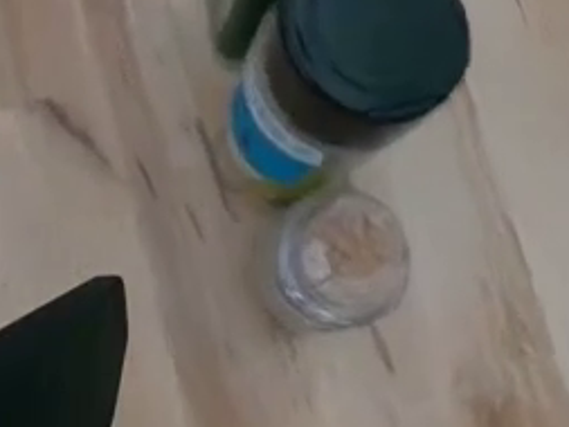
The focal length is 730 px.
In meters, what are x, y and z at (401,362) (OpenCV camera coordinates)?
(0.040, 0.052, 0.254)

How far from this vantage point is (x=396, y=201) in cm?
26.5

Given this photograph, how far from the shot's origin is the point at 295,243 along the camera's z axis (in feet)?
0.635

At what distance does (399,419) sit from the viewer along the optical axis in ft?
0.822

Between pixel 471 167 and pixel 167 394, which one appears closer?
pixel 167 394

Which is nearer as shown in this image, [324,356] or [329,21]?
[329,21]

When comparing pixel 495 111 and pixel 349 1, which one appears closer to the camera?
pixel 349 1

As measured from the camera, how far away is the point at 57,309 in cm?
9.3

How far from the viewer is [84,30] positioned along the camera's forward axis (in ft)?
0.822

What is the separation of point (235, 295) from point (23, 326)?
0.525 feet

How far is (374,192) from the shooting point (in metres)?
0.264

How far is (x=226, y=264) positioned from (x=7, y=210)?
0.072 m

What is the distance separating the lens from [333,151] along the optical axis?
0.572 ft

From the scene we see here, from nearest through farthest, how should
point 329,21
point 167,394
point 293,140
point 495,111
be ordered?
point 329,21
point 293,140
point 167,394
point 495,111

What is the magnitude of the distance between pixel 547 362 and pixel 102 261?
0.162m

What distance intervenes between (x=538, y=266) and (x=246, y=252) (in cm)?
11.1

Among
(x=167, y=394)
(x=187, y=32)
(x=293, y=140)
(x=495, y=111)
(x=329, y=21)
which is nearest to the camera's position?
(x=329, y=21)

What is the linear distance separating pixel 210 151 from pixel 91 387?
0.547ft

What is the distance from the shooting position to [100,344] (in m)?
0.094

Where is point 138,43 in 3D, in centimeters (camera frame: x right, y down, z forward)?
(-5.1, -5.9, 25.4)

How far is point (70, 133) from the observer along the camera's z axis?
0.243 metres

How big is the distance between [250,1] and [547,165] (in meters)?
0.139

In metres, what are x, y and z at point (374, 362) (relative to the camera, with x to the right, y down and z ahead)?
(0.031, 0.051, 0.252)
